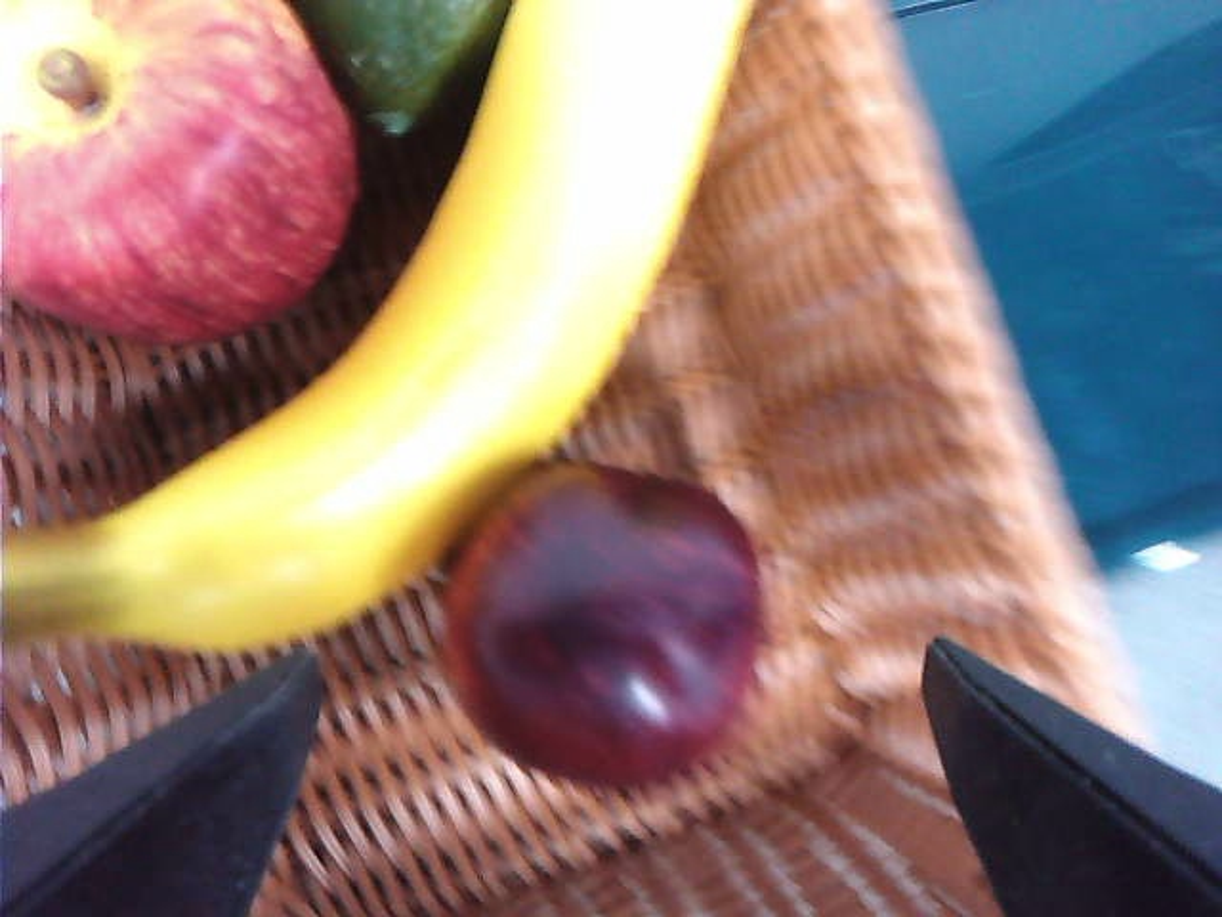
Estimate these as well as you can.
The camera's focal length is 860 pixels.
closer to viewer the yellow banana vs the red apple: The red apple.
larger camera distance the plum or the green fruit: The green fruit.
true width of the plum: 55 mm.
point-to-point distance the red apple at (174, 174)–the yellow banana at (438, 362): 49 mm.
